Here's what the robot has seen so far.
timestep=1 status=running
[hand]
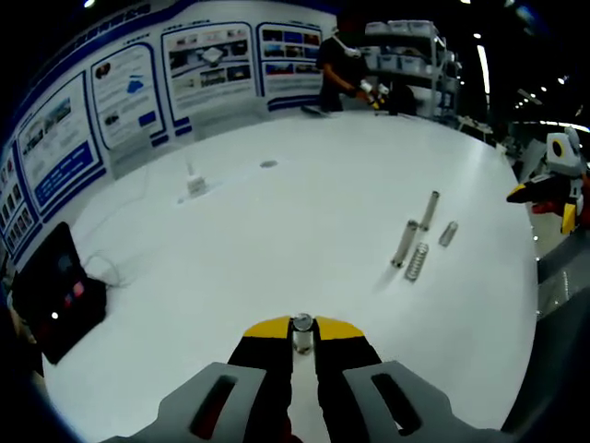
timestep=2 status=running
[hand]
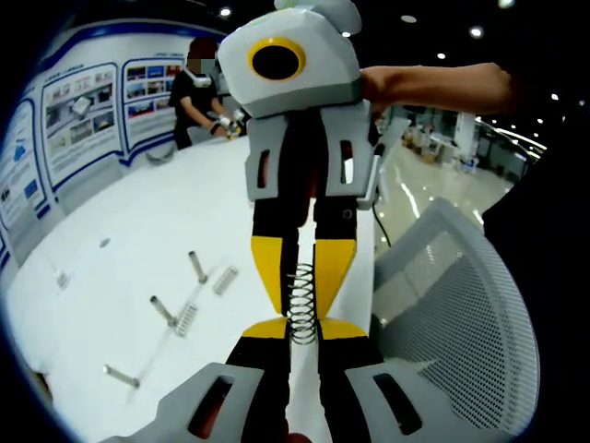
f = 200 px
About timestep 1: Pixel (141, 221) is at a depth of 30.3cm.
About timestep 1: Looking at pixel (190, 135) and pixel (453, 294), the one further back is pixel (190, 135).
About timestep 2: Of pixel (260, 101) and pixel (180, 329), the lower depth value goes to pixel (260, 101).
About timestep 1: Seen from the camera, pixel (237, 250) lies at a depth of 23.2cm.
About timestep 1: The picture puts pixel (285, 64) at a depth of 170.7cm.
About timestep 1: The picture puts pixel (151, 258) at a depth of 22.4cm.
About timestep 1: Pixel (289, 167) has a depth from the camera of 41.1cm.
